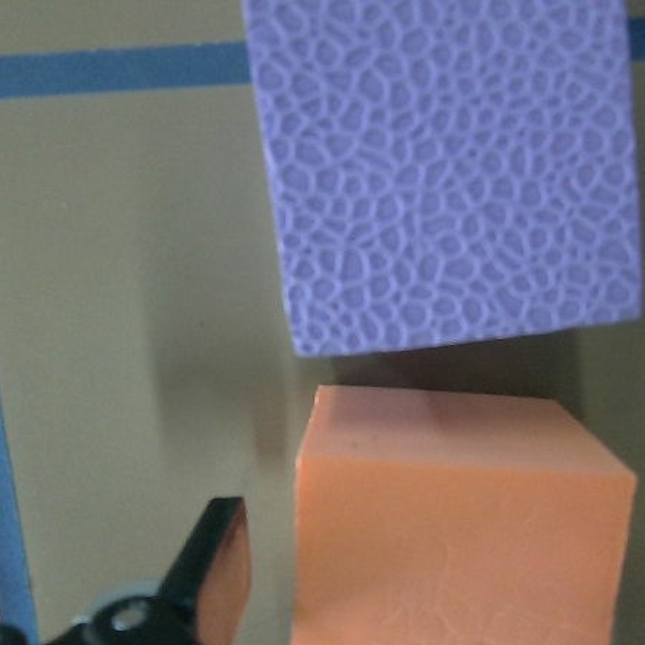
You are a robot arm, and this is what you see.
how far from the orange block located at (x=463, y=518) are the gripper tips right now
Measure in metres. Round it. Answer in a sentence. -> The orange block located at (x=463, y=518) sits 0.04 metres from the gripper's fingertips.
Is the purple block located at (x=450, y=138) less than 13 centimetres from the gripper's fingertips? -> yes
